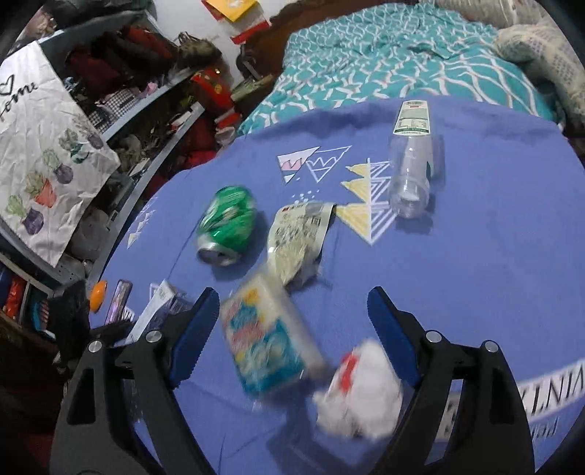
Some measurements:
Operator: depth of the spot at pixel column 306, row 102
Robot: Looks like 0.540 meters.
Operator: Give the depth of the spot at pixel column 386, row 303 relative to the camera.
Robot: Its depth is about 0.093 meters.
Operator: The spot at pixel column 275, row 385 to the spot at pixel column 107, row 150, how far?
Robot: My estimate is 1.215 meters.
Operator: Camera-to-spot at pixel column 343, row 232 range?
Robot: I'd say 0.247 meters.
